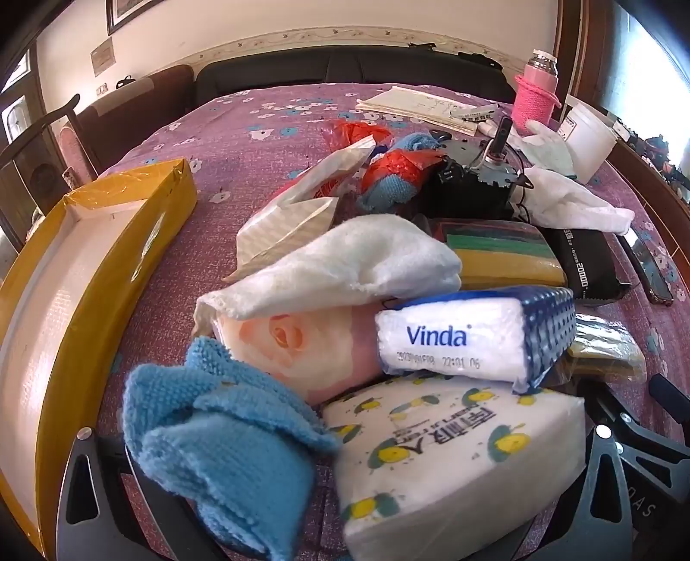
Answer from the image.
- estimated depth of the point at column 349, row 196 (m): 0.182
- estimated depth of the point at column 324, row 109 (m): 0.346
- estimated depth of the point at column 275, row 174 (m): 0.215
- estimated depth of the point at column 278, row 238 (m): 0.111
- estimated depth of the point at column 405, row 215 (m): 0.161
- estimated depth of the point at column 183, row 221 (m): 0.175
